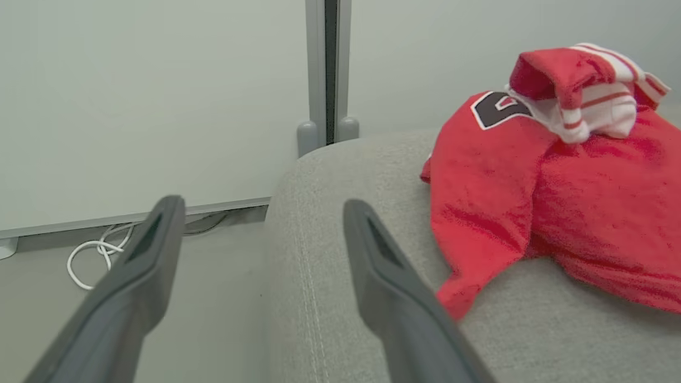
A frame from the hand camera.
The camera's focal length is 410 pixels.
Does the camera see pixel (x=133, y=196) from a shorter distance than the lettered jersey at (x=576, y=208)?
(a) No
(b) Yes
a
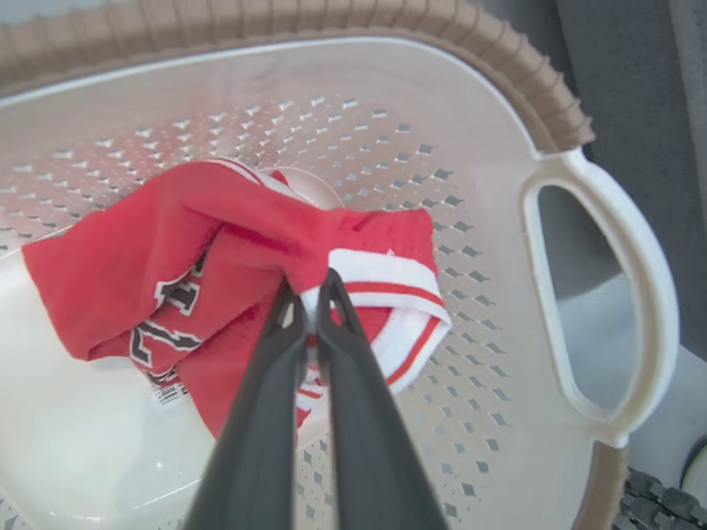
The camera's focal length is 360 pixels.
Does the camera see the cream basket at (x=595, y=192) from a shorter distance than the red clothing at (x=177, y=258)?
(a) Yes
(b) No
a
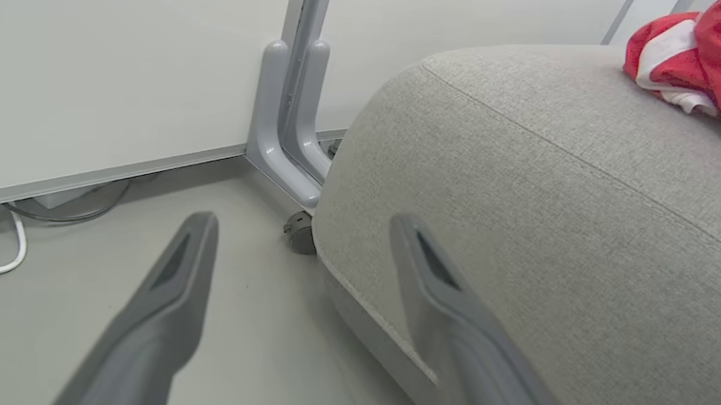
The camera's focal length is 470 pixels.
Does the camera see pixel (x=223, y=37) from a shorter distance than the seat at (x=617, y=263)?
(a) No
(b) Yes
a
